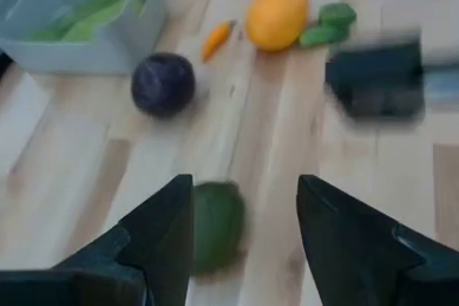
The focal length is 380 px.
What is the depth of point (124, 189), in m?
0.36
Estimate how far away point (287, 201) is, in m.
0.31
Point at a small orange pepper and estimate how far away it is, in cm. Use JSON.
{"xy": [218, 37], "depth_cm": 42.5}
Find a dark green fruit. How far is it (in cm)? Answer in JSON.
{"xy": [218, 201], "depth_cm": 28.4}
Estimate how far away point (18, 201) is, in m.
0.38
